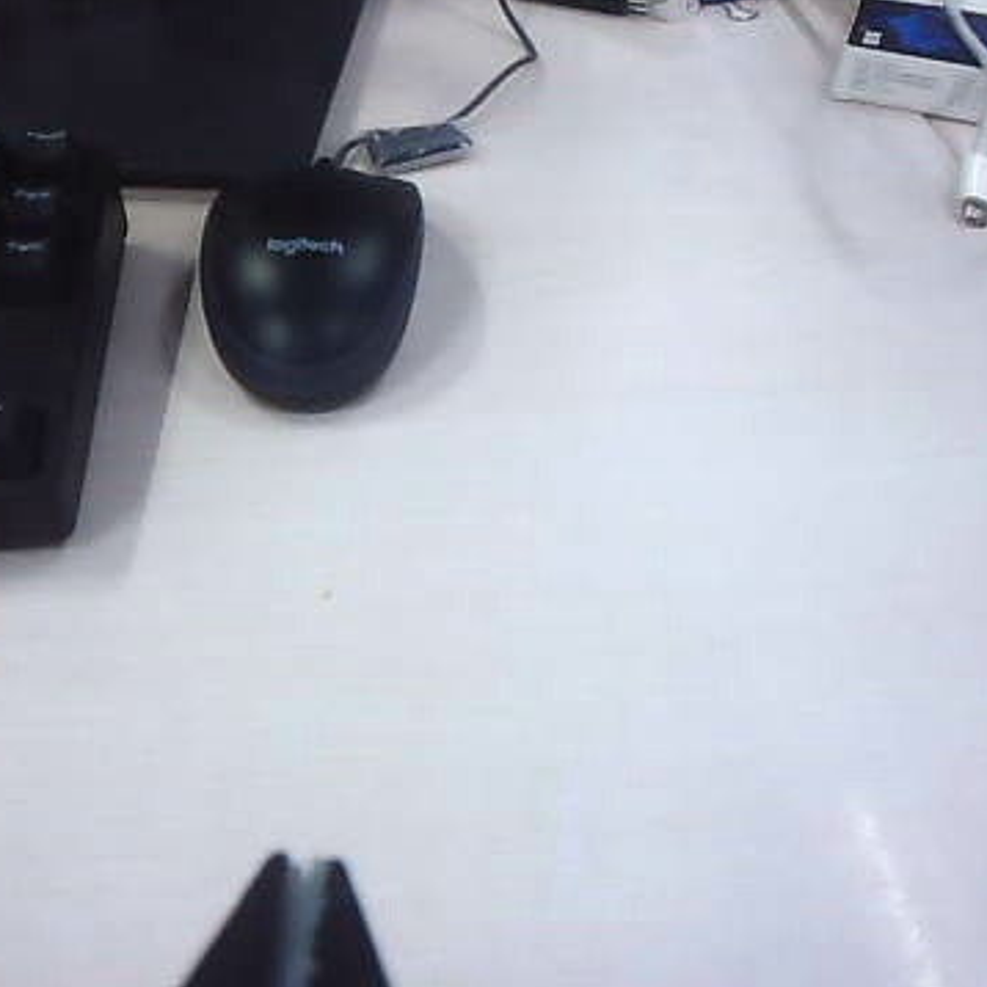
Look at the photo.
Robot, is the black mouse under 100 millimetres from your finger tips? Format: JSON
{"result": false}
